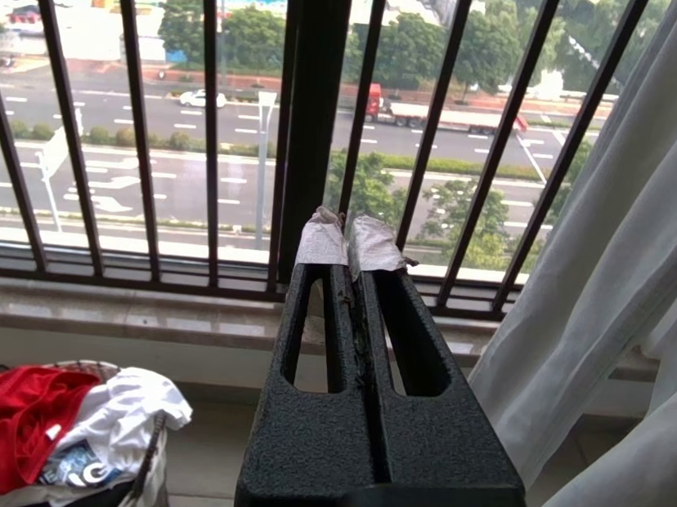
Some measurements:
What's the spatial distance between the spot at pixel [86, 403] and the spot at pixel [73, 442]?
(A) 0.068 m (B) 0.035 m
A
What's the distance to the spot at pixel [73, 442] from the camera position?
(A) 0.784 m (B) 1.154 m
A
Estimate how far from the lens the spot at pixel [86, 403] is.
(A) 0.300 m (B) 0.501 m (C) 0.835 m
C
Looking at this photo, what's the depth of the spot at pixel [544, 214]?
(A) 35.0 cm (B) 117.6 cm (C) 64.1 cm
B
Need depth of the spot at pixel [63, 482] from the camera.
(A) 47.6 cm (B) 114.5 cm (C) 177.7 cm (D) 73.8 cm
D
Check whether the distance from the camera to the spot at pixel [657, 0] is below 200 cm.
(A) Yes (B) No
A
